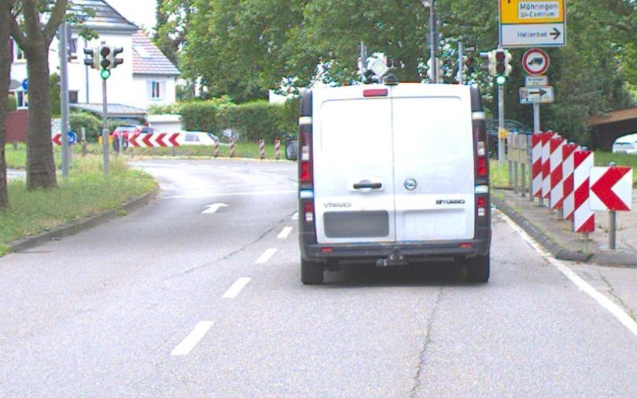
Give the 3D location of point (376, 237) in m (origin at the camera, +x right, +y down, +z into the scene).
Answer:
(0.54, 0.36, 24.79)

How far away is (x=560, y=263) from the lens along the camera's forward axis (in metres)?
28.5

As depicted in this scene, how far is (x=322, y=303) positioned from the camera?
23091 mm

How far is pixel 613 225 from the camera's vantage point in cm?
3274

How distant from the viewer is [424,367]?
55.8 ft

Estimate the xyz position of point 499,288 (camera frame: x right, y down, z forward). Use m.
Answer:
(1.69, 0.82, 24.84)

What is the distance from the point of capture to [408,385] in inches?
627

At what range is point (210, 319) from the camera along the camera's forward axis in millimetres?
21502

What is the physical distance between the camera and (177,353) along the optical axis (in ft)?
60.0

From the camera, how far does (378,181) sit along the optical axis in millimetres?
24787

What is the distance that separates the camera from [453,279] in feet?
85.5
